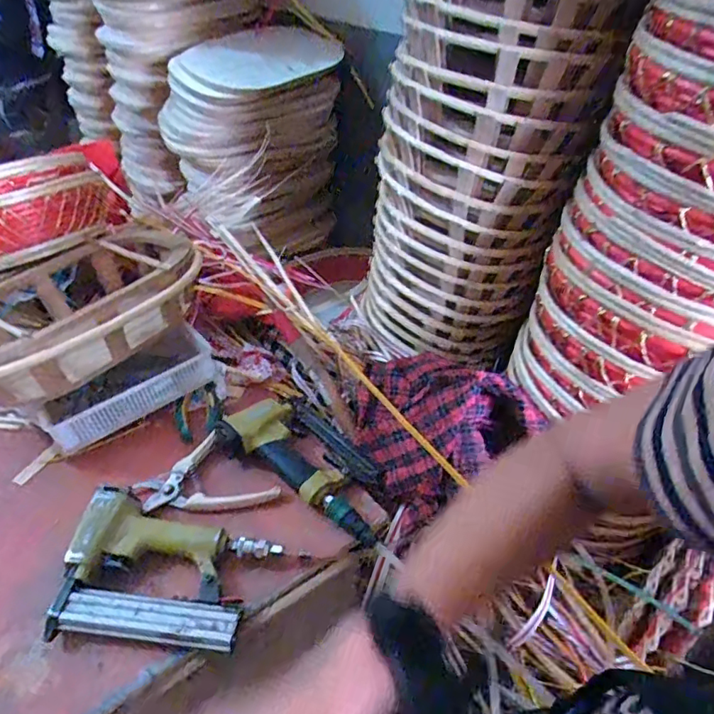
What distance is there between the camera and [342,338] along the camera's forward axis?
3.028 feet

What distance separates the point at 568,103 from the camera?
0.577 m

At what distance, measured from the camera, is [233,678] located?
1.746 feet

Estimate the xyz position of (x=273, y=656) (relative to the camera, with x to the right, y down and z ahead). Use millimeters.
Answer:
(-85, 306, 550)

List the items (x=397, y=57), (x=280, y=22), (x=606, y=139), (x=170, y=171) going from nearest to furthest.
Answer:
1. (x=606, y=139)
2. (x=397, y=57)
3. (x=280, y=22)
4. (x=170, y=171)

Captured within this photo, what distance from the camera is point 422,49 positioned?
0.626m

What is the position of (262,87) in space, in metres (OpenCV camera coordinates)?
(-0.196, -0.561, 1.122)

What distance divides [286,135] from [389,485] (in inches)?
35.42

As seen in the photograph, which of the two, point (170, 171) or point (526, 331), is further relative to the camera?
point (170, 171)

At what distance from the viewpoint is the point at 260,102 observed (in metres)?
1.124

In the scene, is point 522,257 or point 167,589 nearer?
point 167,589

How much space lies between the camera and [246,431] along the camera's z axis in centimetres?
71.7

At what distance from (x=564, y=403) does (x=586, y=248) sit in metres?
0.201

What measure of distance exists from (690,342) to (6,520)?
0.786 m

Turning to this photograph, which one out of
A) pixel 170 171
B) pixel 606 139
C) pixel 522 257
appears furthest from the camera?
pixel 170 171

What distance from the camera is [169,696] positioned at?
0.514m

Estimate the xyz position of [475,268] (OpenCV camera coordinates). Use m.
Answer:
(0.165, -0.123, 0.749)

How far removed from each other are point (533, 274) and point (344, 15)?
34.14 inches

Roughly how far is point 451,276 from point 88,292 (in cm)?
63.0

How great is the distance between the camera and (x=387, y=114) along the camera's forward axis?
2.334ft

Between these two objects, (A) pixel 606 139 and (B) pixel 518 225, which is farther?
(B) pixel 518 225

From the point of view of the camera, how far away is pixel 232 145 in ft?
3.868

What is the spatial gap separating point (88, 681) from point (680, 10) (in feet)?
2.643
